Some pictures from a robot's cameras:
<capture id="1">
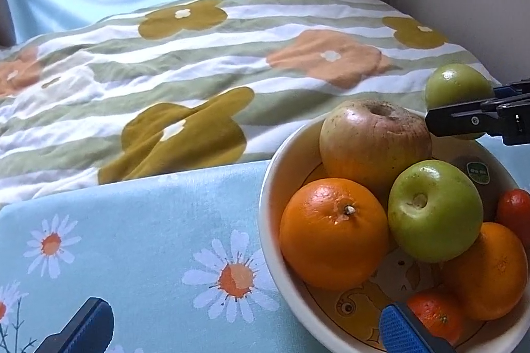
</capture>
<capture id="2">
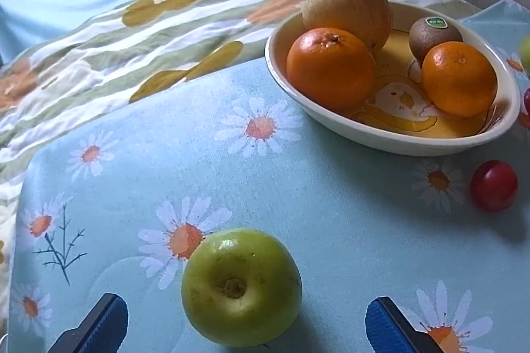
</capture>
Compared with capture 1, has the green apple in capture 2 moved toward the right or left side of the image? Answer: left
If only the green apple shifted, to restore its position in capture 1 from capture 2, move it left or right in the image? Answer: right
